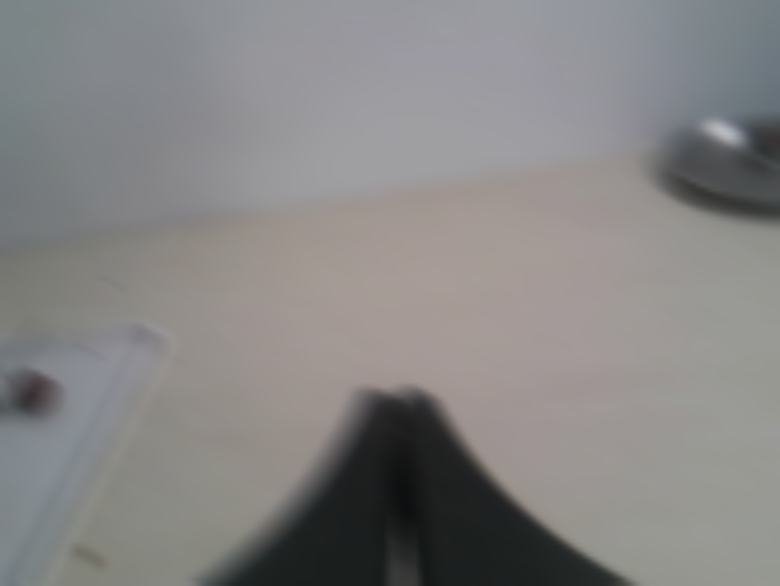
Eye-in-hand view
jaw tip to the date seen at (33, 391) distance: 397 mm.
